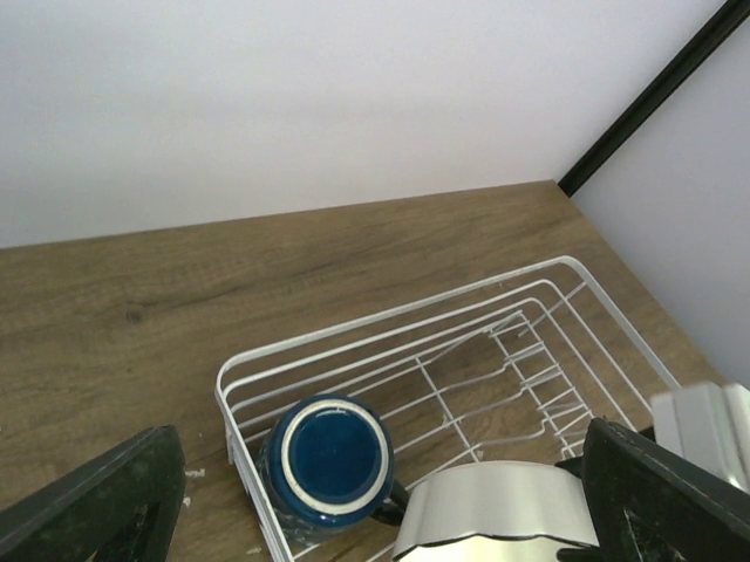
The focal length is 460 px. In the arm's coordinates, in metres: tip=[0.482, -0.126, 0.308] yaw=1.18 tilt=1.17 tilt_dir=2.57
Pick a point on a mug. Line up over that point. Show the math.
Mug: pixel (328, 460)
Spot straight below the gripper: below the picture
Gap right in the picture ≈ 0.045 m
Gap up in the picture ≈ 0.067 m
Picture right, in the arm's axes = (cos(yaw), sin(yaw)) = (cos(1.18), sin(1.18)) = (0.381, 0.925)
Picture up, in the arm's axes = (-sin(yaw), cos(yaw)) = (-0.925, 0.381)
Move = gap right × picture right + gap up × picture up = 0.045 × (0.381, 0.925) + 0.067 × (-0.925, 0.381) = (-0.045, 0.067) m
New position = tip + move = (0.482, -0.126) + (-0.045, 0.067) = (0.437, -0.059) m
Length of the move = √((-0.045)² + 0.067²) = 0.081 m
Lined up to begin with (within 0.02 m)? 0.081 ≥ 0.02, so no
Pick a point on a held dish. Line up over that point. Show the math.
Held dish: pixel (504, 509)
Spot straight below the gripper: below the picture
Gap right in the picture ≈ 0.117 m
Gap up in the picture ≈ 0.026 m
Picture right, in the arm's axes = (cos(yaw), sin(yaw)) = (cos(1.18), sin(1.18)) = (0.381, 0.925)
Picture up, in the arm's axes = (-sin(yaw), cos(yaw)) = (-0.925, 0.381)
Move = gap right × picture right + gap up × picture up = 0.117 × (0.381, 0.925) + 0.026 × (-0.925, 0.381) = (0.021, 0.118) m
New position = tip + move = (0.482, -0.126) + (0.021, 0.118) = (0.503, -0.008) m
Length of the move = √(0.021² + 0.118²) = 0.120 m
Lined up to begin with (within 0.02 m)? 0.120 ≥ 0.02, so no
